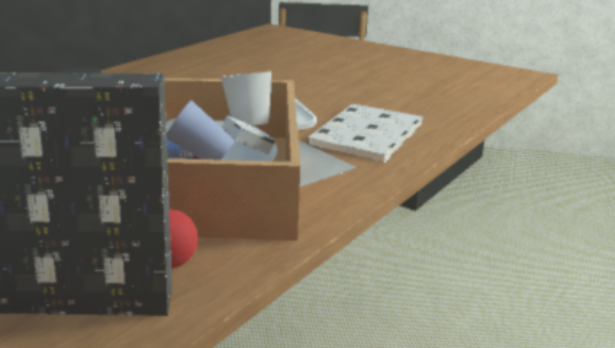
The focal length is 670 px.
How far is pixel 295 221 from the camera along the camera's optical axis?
0.98 metres

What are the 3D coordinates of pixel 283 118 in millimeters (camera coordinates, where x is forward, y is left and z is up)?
(1322, 47, 110)

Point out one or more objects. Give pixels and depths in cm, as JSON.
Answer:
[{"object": "book", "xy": [366, 132], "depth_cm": 134.9}, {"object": "box", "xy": [247, 135], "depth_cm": 107.2}, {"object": "cup", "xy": [199, 134], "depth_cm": 99.3}]

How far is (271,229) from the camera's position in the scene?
984mm

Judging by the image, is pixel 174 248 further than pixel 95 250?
Yes

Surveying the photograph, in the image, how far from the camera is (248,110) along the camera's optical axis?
1.16 meters

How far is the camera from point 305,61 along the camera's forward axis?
1867 millimetres

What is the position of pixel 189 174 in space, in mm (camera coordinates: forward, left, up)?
(941, 168, -2)

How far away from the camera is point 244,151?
114.6 cm

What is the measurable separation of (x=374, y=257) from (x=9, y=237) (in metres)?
2.10

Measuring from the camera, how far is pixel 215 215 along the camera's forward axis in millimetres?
970

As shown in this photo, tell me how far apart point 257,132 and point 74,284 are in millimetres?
419

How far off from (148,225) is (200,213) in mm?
211

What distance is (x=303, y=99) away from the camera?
1571 millimetres

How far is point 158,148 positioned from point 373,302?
186.4cm

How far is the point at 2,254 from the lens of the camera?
75.9 centimetres
